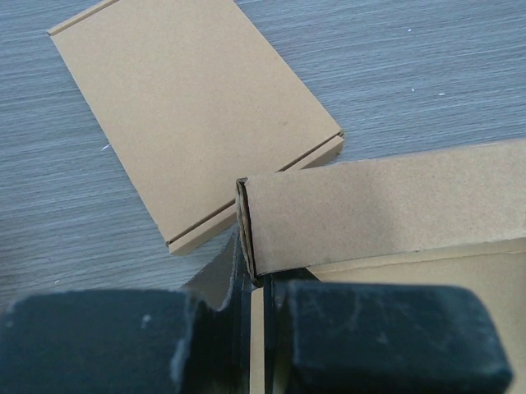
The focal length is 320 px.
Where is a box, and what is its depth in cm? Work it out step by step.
Location: (200, 107)
Endpoints: (111, 144), (276, 52)
Apparent size = sqrt((276 - 111)^2 + (144 - 52)^2) = 189 px
True size ≈ 13.0 cm
Distance from the camera = focal length * true size / apparent size = 320 * 13.0 / 189 = 22.0 cm
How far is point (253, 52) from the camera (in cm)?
22.8
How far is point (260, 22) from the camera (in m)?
0.274
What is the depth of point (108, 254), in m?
0.223
